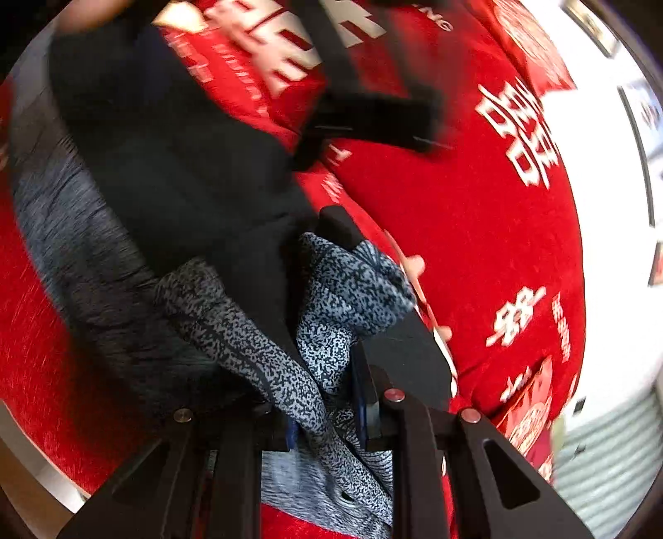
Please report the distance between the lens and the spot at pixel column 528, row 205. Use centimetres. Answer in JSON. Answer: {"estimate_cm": 39.9}
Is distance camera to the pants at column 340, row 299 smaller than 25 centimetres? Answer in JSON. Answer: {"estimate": true}
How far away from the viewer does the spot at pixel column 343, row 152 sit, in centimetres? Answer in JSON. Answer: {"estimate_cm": 41.3}
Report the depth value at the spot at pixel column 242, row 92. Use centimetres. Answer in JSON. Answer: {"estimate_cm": 31.9}
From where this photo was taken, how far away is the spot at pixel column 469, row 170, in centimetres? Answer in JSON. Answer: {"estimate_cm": 38.9}
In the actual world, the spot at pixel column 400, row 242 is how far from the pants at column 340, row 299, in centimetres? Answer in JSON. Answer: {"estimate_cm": 38.6}
